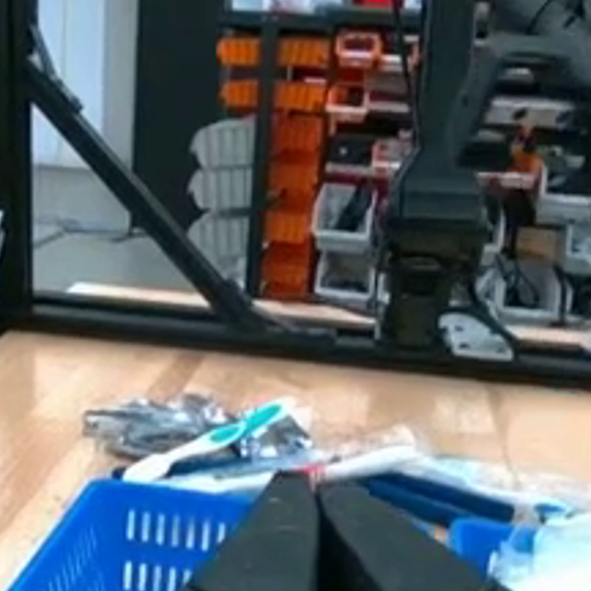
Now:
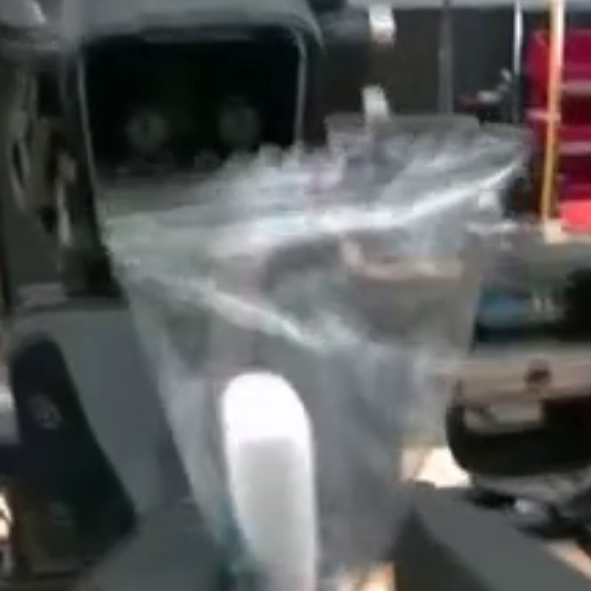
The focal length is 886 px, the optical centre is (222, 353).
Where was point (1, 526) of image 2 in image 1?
[370, 318]
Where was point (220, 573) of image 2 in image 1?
on the gripper
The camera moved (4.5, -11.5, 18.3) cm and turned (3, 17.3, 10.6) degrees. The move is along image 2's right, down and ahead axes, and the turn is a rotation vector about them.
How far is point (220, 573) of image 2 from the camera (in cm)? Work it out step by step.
In image 1: it moves with the camera, so can't triangulate
Depth by eye ≈ 8.2 cm
